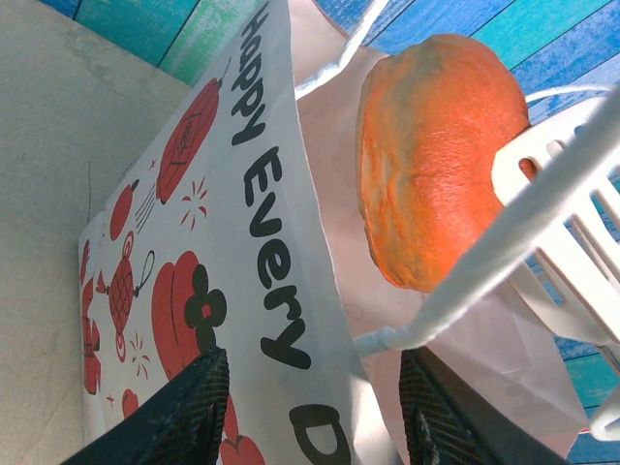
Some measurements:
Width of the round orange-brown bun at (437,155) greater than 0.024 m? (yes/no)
yes
